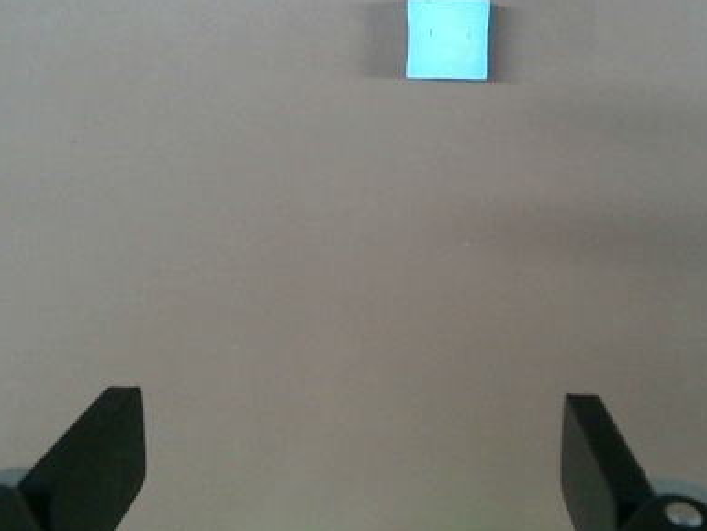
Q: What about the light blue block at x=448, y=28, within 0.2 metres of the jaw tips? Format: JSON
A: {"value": false}
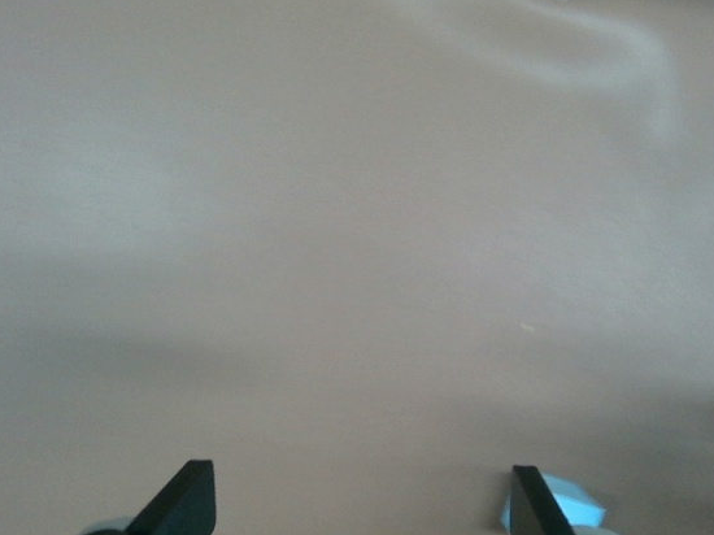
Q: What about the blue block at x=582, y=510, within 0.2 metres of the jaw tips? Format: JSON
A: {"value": false}
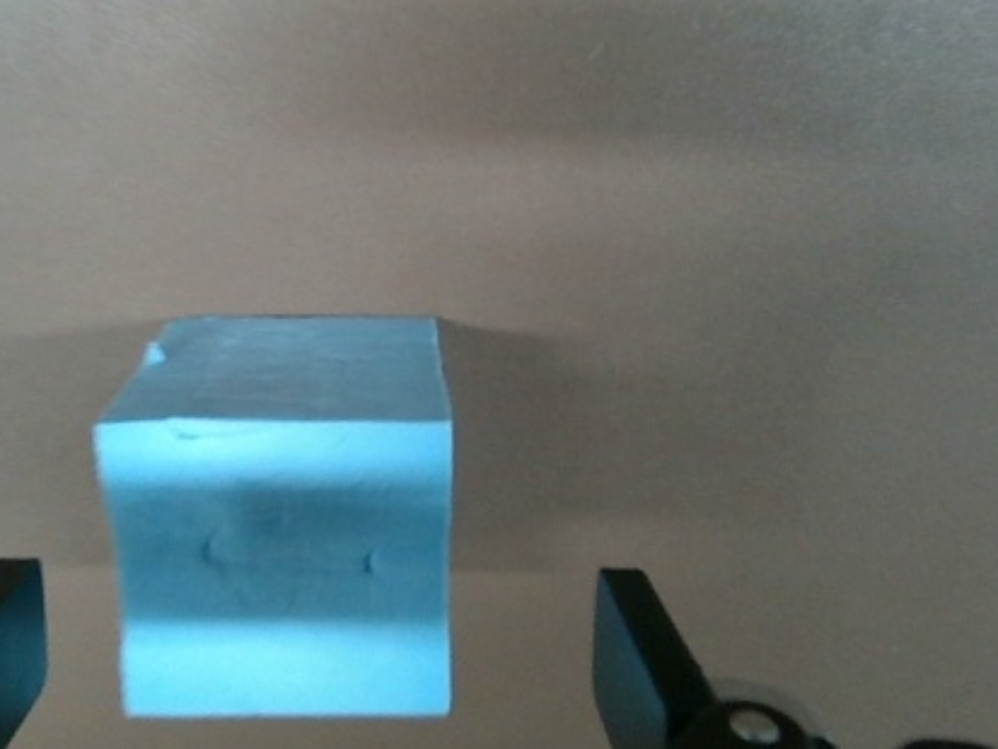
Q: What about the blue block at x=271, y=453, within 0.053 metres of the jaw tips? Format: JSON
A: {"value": true}
